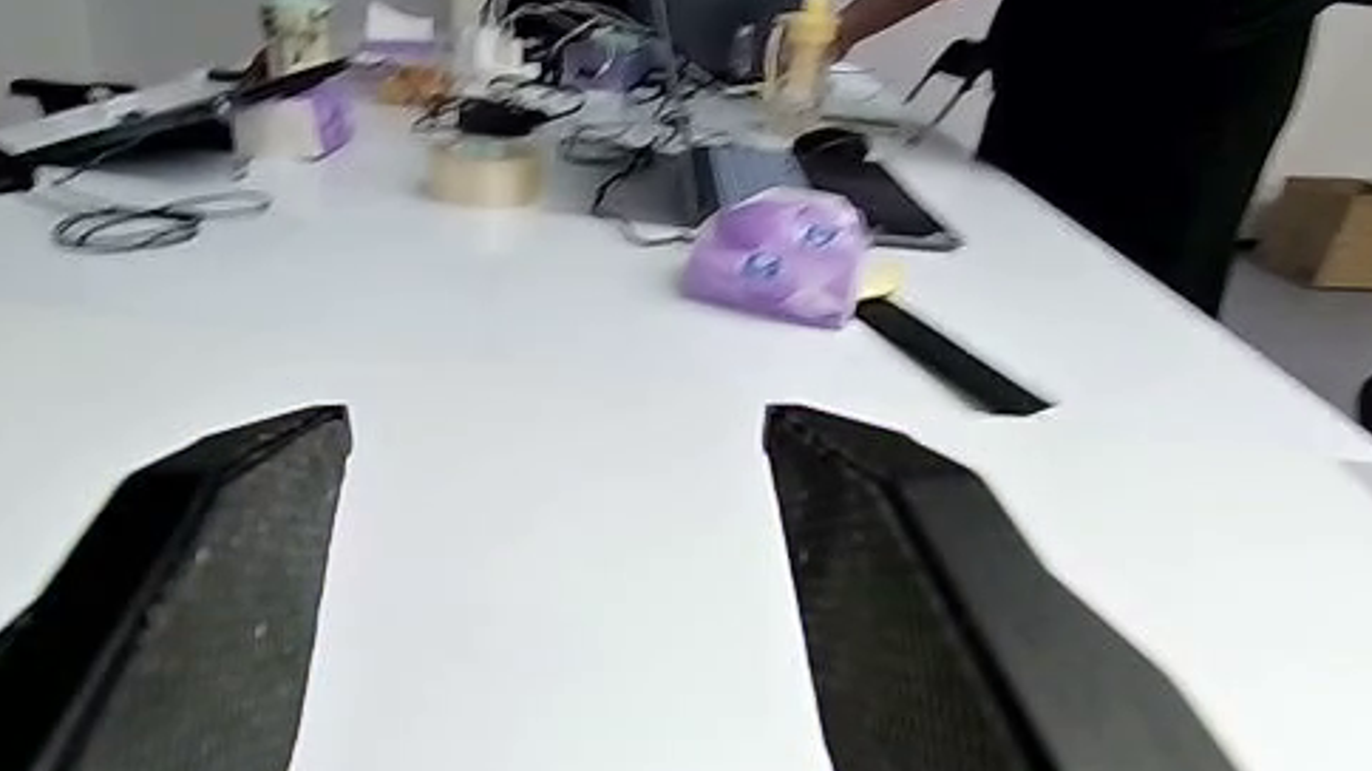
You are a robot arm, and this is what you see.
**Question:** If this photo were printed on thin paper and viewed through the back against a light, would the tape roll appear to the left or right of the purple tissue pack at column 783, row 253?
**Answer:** Right

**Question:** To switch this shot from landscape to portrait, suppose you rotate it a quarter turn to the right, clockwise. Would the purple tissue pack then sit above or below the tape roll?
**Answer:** Below

